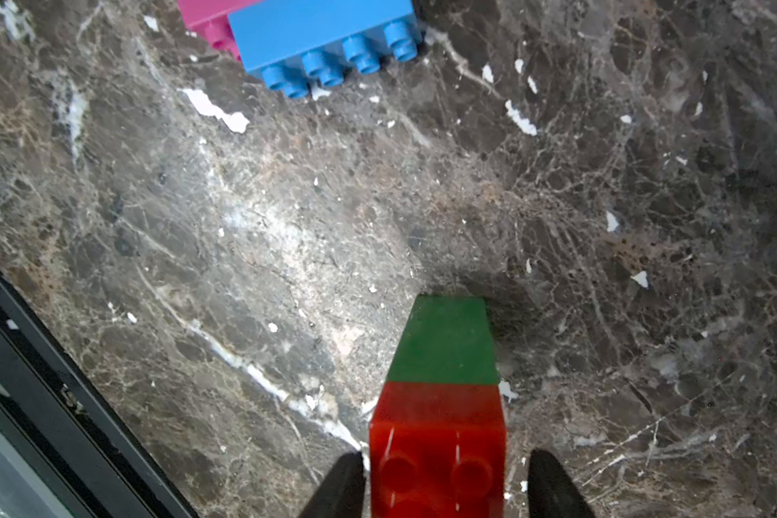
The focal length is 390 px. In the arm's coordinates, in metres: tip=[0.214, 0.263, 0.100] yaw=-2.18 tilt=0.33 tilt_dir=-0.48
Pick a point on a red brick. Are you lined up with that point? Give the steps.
Red brick: at (437, 422)
Where the gripper would land: (442, 472)
Error right in the image: about 0.000 m
Error up in the image: about 0.014 m
Image right, in the arm's axes = (cos(yaw), sin(yaw)) = (cos(-2.18), sin(-2.18)) = (-0.572, -0.820)
Image up, in the arm's axes = (-sin(yaw), cos(yaw)) = (0.820, -0.572)
Move = error right * image right + error up * image up = 0.000 * (-0.572, -0.820) + 0.014 * (0.820, -0.572) = (0.011, -0.008) m
Goal = tip + move = (0.214, 0.263) + (0.011, -0.008) = (0.225, 0.255) m
Distance to move = sqrt(0.011^2 + (-0.008)^2) = 0.014 m
Lined up (within 0.02 m)? 0.014 < 0.02, so yes
